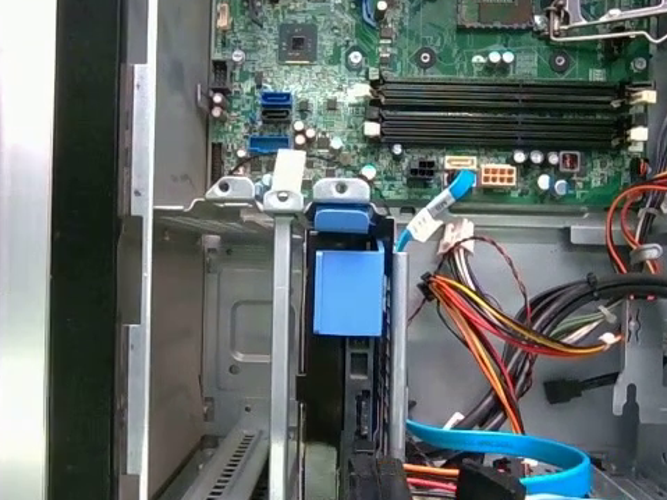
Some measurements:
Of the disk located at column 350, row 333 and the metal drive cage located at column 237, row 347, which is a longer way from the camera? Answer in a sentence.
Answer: Between the disk located at column 350, row 333 and the metal drive cage located at column 237, row 347, the one lying at greater depth is the metal drive cage.
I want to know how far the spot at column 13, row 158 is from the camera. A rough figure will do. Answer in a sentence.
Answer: The distance from the camera to the spot at column 13, row 158 comes out to 337 mm.
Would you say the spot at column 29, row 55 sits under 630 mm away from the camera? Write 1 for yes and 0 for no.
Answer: 1
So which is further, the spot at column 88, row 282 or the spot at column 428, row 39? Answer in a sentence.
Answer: For the spot at column 88, row 282 versus the spot at column 428, row 39, the deeper object is the spot at column 428, row 39.
